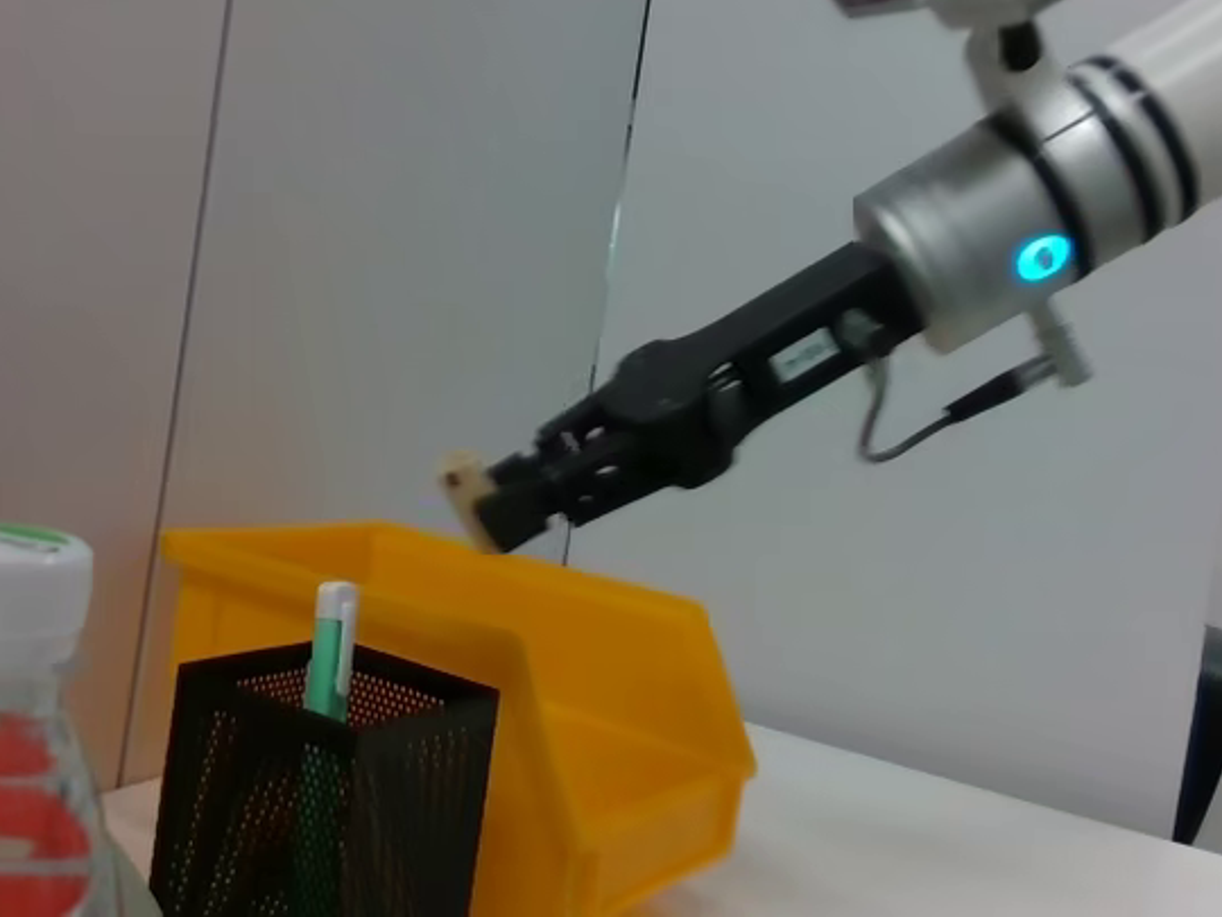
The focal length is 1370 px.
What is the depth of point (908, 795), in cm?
76.5
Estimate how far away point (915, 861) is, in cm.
66.1
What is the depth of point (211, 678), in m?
0.41
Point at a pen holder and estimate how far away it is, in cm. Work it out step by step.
Position in the image: (299, 813)
Endpoints: (164, 781), (487, 781)
Size in pixels = 487 - 164 = 323 px
Real size ~ 9.7 cm
Depth = focal length * real size / size in pixels = 1370 * 9.7 / 323 = 41.1 cm
